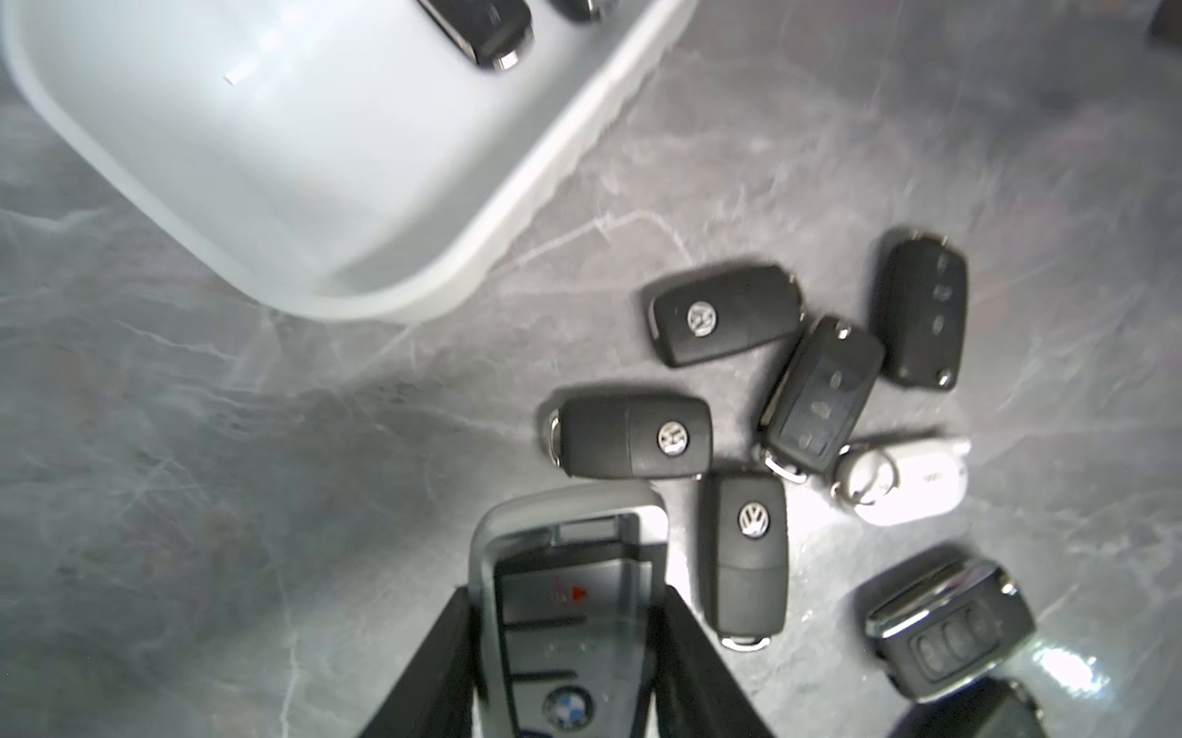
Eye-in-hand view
Q: Where should a text box go to avoid covering the silver-faced car key at (958, 621), left or right?
A: left
Q: From the viewpoint of someone looking out from the camera, is the silver-faced car key at (958, 621) on their right or left?
A: right
